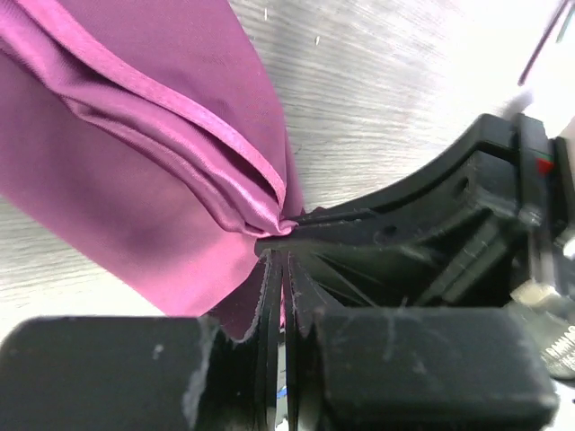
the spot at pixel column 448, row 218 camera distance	10.7cm
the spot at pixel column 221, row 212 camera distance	15.1cm
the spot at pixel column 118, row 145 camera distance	12.4cm
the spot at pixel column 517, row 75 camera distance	38.4cm
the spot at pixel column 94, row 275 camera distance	14.6cm
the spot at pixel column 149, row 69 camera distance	11.9cm
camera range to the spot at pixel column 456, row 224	10.5cm
